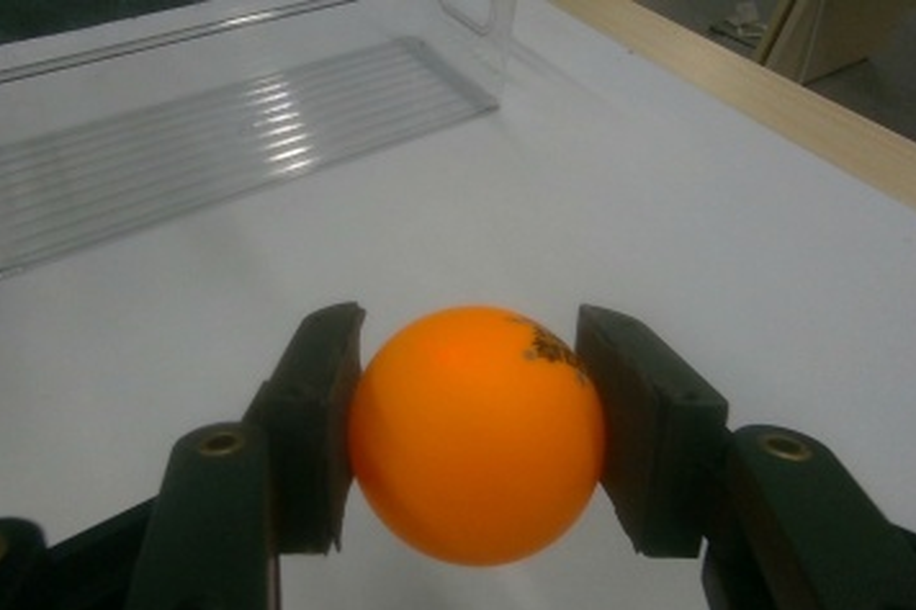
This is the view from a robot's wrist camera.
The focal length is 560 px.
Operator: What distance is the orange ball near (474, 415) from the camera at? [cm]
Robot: 6.4 centimetres
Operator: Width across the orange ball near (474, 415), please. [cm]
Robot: 3.3 centimetres
